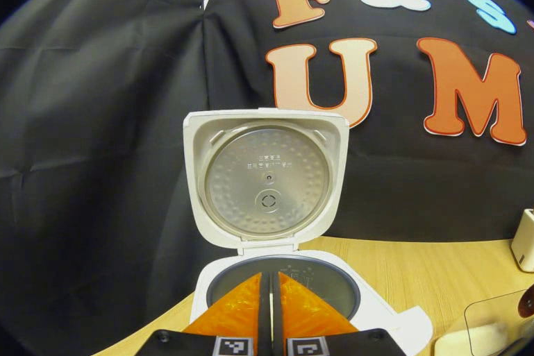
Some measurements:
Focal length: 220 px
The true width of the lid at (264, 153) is 9.3 inches.
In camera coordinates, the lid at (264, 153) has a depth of 12.5 inches.
